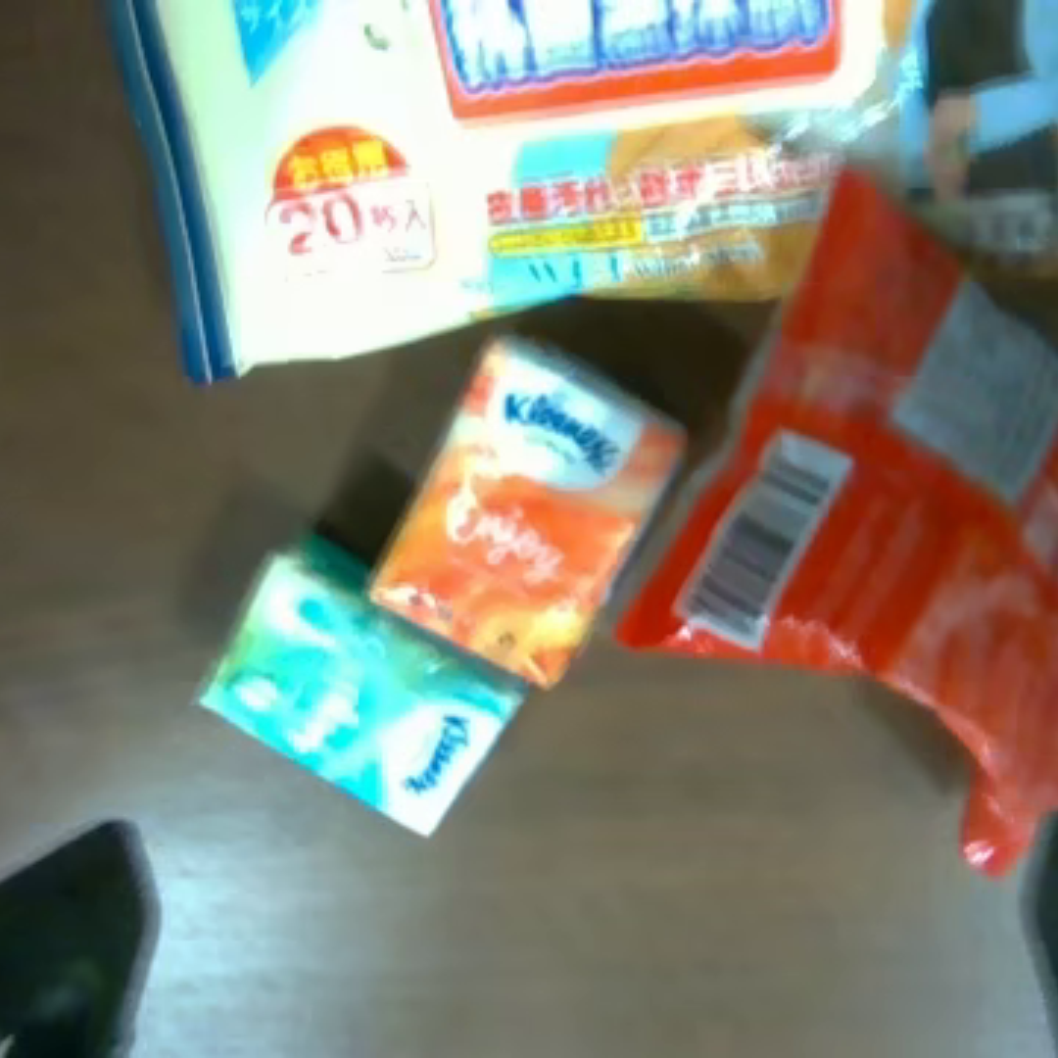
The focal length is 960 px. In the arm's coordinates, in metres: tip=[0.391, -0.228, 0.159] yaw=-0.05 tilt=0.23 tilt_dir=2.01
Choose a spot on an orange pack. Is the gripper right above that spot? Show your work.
Orange pack: pixel (556, 456)
Going straight down, the gripper lands at: (656, 522)
Offset right in the image ≈ -0.024 m
Offset up in the image ≈ 0.016 m
Image right, in the arm's axes = (cos(yaw), sin(yaw)) = (cos(-0.05), sin(-0.05)) = (0.999, -0.050)
Image up, in the arm's axes = (-sin(yaw), cos(yaw)) = (0.050, 0.999)
Move = offset right × image right + offset up × image up = -0.024 × (0.999, -0.050) + 0.016 × (0.050, 0.999) = (-0.023, 0.017) m
Target = tip + move = (0.391, -0.228) + (-0.023, 0.017) = (0.368, -0.211) m
Length of the move = √((-0.023)² + 0.017²) = 0.029 m
Lined up (within 0.02 m)? 0.029 ≥ 0.02, so no
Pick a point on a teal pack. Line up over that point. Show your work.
Teal pack: pixel (336, 686)
Going straight down, the gripper lands at: (656, 522)
Offset right in the image ≈ -0.083 m
Offset up in the image ≈ -0.047 m
Image right, in the arm's axes = (cos(yaw), sin(yaw)) = (cos(-0.05), sin(-0.05)) = (0.999, -0.050)
Image up, in the arm's axes = (-sin(yaw), cos(yaw)) = (0.050, 0.999)
Move = offset right × image right + offset up × image up = -0.083 × (0.999, -0.050) + (-0.047) × (0.050, 0.999) = (-0.085, -0.043) m
Target = tip + move = (0.391, -0.228) + (-0.085, -0.043) = (0.306, -0.271) m
Length of the move = √((-0.085)² + (-0.043)²) = 0.095 m
Lined up to begin with (within 0.02 m)? 0.095 ≥ 0.02, so no
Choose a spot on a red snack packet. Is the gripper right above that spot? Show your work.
Red snack packet: pixel (941, 542)
Going straight down, the gripper lands at: (656, 522)
Offset right in the image ≈ 0.064 m
Offset up in the image ≈ 0.003 m
Image right, in the arm's axes = (cos(yaw), sin(yaw)) = (cos(-0.05), sin(-0.05)) = (0.999, -0.050)
Image up, in the arm's axes = (-sin(yaw), cos(yaw)) = (0.050, 0.999)
Move = offset right × image right + offset up × image up = 0.064 × (0.999, -0.050) + 0.003 × (0.050, 0.999) = (0.064, 0.000) m
Target = tip + move = (0.391, -0.228) + (0.064, 0.000) = (0.455, -0.228) m
Length of the move = √(0.064² + 0.000²) = 0.064 m
Lined up (within 0.02 m)? 0.064 ≥ 0.02, so no
